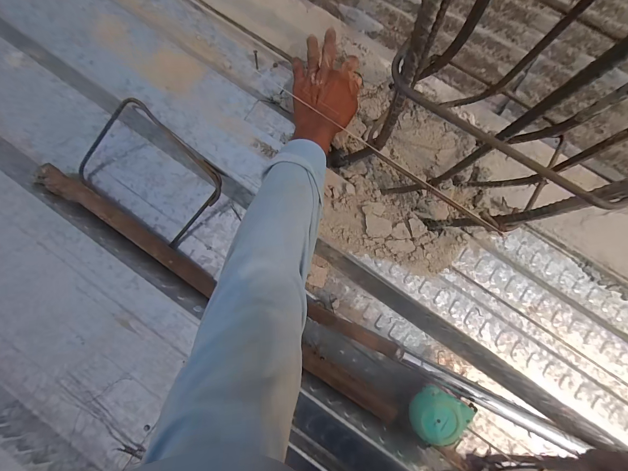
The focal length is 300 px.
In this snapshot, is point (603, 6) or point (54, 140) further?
point (603, 6)

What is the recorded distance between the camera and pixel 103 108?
54.0 cm

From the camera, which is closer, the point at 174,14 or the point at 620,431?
the point at 620,431

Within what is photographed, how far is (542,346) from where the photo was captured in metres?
0.44

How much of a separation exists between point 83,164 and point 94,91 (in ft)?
0.41

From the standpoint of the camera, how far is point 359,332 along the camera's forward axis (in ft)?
1.63

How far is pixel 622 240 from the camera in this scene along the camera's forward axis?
0.49 metres

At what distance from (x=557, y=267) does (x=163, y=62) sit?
742 millimetres

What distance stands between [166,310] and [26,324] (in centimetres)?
29.0

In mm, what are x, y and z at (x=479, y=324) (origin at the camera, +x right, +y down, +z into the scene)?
(244, 132, 445)

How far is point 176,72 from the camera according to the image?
0.50 metres

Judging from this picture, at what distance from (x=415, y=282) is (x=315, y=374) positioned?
0.682 feet

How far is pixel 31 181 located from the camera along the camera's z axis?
19.80 inches

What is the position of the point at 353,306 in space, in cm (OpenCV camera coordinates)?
(6.6, 11.7, 50.2)

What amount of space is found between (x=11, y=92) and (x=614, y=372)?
1.11 m

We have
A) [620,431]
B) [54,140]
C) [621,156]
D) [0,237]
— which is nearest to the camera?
[620,431]

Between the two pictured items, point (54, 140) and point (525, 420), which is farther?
point (54, 140)

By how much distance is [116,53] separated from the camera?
1.668 feet

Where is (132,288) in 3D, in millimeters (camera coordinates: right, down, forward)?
(-276, 81, 459)

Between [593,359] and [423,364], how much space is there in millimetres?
239

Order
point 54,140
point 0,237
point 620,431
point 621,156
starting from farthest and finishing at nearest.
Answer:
point 621,156
point 54,140
point 0,237
point 620,431

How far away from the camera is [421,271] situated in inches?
17.96

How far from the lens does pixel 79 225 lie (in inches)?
19.23
